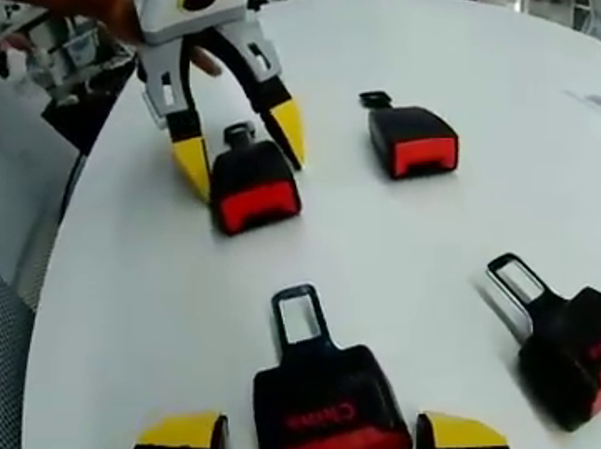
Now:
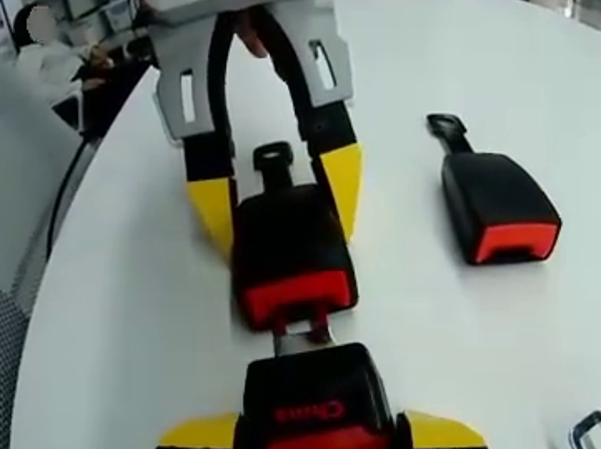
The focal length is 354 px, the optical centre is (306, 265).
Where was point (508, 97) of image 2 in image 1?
[432, 74]
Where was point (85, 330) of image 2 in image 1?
[93, 270]
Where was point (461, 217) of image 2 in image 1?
[381, 147]
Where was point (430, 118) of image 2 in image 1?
[362, 96]
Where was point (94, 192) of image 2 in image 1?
[89, 183]
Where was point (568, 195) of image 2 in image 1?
[480, 132]
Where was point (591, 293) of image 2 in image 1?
[502, 190]
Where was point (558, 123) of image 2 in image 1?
[476, 87]
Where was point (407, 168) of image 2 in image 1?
[342, 130]
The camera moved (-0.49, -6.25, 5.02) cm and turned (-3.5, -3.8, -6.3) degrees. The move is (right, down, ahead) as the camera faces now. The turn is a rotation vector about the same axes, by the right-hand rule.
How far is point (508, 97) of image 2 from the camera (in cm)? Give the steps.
In image 1: (432, 74)
Lens distortion: too large to triangulate
Depth by eye: about 29.5 cm
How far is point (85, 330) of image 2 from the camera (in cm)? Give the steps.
In image 1: (93, 270)
Lens distortion: too large to triangulate
Depth by eye: about 17.4 cm
